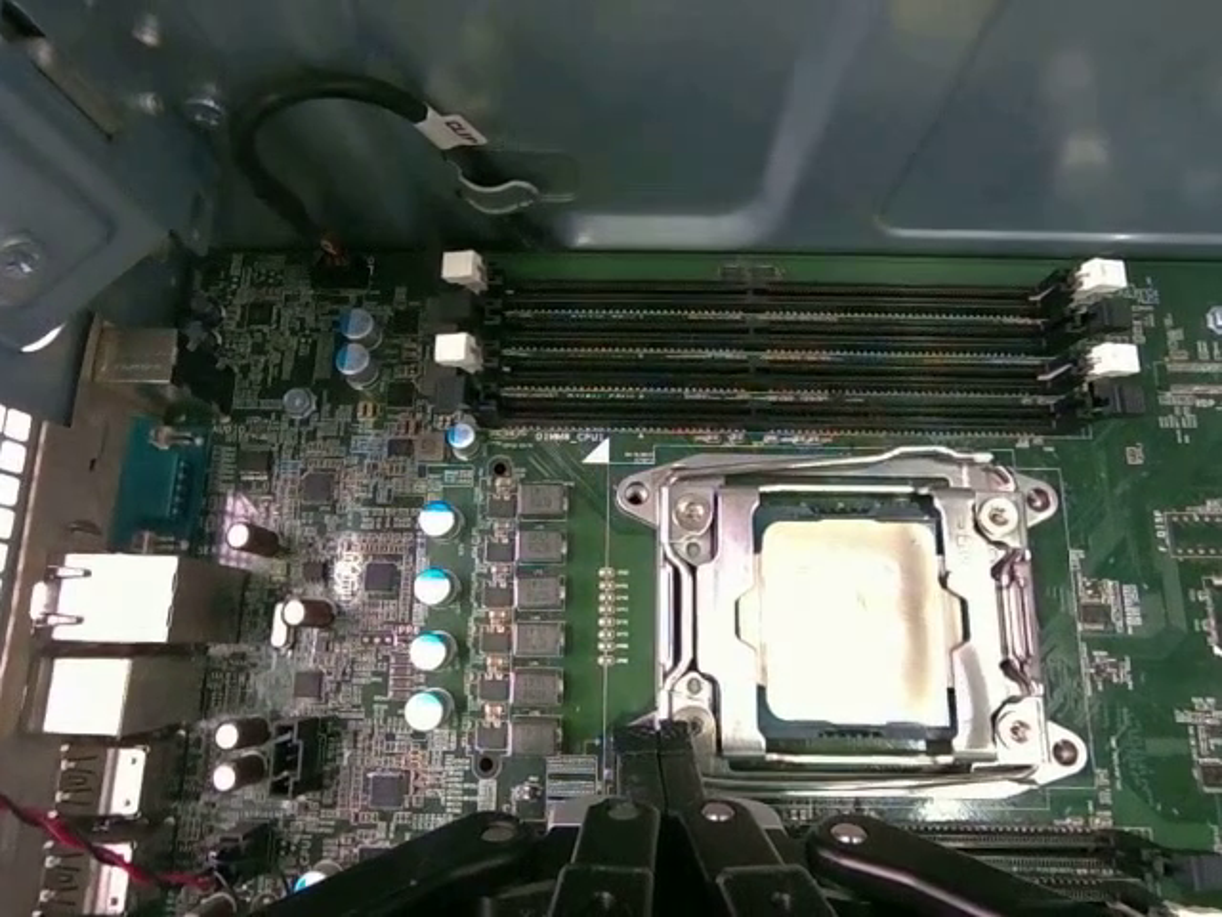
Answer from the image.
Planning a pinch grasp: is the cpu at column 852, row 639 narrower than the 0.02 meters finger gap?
No
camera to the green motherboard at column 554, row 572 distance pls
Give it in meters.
0.171 meters from the camera.
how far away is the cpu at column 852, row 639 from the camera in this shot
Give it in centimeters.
Maybe 16.2 centimeters.
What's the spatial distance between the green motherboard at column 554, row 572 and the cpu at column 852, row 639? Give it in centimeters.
The distance is about 6.6 centimeters.
